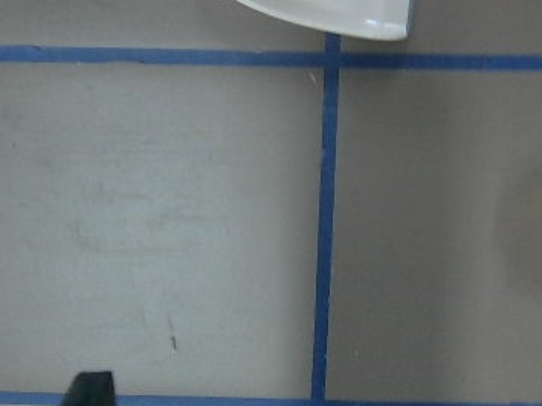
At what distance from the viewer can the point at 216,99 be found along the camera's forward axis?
1.505 feet

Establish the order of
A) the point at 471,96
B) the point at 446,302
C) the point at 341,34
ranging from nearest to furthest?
the point at 341,34
the point at 471,96
the point at 446,302

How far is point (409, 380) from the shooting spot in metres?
0.499

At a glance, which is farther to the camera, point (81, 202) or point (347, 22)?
point (81, 202)

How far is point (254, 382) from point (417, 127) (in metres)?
0.208

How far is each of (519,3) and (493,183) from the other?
11.5 centimetres

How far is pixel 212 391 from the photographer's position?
0.501 metres

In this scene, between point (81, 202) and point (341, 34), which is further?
point (81, 202)

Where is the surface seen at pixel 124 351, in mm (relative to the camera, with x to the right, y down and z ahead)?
(-101, 103, 495)

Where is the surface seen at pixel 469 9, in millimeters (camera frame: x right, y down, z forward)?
(124, -121, 446)

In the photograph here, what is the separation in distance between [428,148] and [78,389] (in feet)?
1.204

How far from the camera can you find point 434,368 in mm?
497

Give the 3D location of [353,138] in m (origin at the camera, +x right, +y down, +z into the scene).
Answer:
(0.054, -0.042, 0.463)

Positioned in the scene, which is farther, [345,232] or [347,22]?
[345,232]

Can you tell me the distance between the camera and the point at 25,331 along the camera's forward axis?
49.3 centimetres

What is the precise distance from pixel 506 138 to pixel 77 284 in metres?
0.301

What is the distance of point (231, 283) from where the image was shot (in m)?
0.484

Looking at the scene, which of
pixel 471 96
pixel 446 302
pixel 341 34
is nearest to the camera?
pixel 341 34

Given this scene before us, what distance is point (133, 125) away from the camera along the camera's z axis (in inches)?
18.21

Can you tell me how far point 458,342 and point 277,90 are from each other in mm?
213

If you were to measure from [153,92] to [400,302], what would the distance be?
217 millimetres

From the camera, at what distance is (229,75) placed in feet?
1.494

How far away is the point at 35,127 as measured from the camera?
46.3 cm
